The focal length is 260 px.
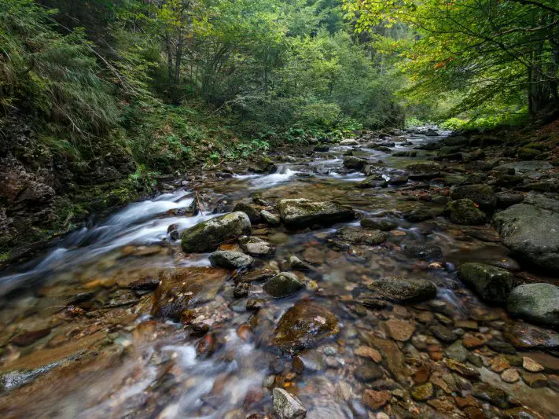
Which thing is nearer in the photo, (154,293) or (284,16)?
(154,293)

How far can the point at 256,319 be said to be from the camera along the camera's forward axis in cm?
254

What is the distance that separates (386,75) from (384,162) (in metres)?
15.2

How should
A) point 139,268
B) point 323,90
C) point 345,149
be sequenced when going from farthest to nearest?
point 323,90 → point 345,149 → point 139,268

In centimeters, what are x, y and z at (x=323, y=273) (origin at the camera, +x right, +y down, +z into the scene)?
(56, 81, 323)

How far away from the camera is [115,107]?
688 cm

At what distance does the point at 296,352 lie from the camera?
215cm

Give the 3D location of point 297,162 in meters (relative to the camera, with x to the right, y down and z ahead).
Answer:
(0.77, -1.98, 10.73)

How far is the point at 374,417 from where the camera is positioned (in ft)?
5.42

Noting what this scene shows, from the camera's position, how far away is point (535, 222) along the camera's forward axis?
3.10 m

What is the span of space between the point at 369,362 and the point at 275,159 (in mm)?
9686

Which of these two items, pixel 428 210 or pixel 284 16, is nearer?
pixel 428 210

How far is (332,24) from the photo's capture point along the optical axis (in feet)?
109

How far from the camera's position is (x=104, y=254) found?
4153 mm

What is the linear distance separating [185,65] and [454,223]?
1436 cm

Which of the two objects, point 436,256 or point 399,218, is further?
point 399,218

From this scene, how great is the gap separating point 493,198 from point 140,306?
5.52 meters

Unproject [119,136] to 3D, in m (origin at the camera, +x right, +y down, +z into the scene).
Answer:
(-4.11, -1.88, 6.65)

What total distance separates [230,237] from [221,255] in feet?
2.40

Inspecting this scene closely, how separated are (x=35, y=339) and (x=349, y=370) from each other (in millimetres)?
2926

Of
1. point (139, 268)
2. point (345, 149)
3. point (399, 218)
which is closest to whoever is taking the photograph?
point (139, 268)

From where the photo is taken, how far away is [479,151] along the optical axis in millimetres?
9182

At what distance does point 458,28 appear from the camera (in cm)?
447
